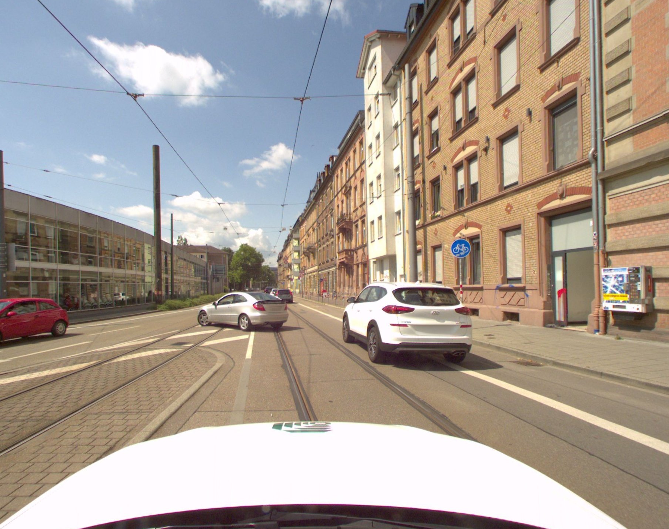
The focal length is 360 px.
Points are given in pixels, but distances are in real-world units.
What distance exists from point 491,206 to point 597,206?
442cm

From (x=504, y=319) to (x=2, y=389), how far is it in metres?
14.1

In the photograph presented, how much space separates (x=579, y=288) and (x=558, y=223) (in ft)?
7.36

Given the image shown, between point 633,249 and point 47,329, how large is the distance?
681 inches

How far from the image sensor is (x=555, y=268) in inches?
465

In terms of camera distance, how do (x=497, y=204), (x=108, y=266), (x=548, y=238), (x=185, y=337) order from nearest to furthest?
(x=185, y=337) → (x=548, y=238) → (x=497, y=204) → (x=108, y=266)

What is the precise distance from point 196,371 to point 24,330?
28.5ft

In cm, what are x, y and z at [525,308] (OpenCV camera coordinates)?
(620, 149, 1257)

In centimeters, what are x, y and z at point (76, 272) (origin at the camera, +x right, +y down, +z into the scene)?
(-1840, 53, 2372)

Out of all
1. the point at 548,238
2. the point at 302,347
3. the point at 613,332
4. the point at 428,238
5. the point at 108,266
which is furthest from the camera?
the point at 108,266

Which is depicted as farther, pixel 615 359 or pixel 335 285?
pixel 335 285

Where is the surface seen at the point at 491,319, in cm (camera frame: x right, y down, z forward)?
(579, 208, 1411)

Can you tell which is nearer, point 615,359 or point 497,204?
point 615,359

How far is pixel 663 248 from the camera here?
28.3 feet

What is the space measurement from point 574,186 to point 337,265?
102 ft

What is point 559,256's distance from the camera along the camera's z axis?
11.7 metres

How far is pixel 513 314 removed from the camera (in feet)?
44.6

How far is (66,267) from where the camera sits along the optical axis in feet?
71.8

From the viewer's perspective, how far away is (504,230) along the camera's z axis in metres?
13.8

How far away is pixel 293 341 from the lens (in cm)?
990

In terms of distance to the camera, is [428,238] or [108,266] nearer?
[428,238]

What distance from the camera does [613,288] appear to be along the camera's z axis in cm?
931

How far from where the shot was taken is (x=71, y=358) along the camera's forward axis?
24.9ft
